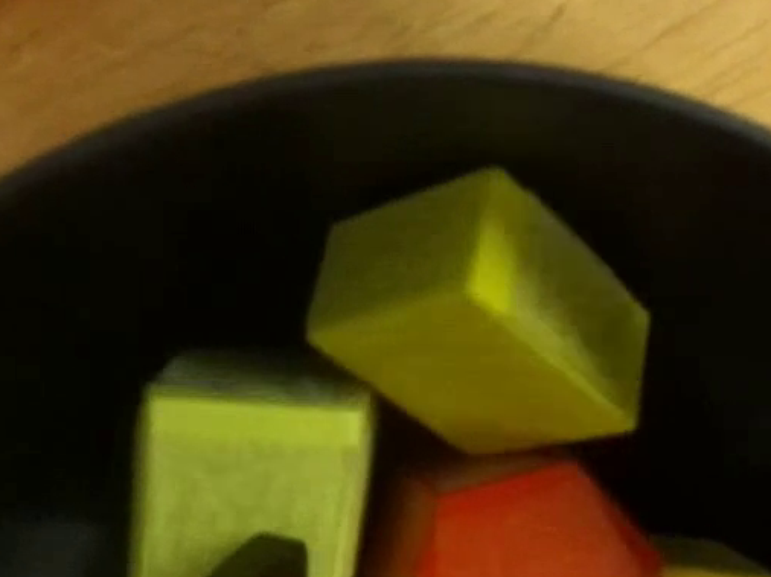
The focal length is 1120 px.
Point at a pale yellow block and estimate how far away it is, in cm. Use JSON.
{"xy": [235, 481], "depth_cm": 14.1}
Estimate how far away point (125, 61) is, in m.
0.162
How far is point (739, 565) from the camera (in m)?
0.146
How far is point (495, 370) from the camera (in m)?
0.134
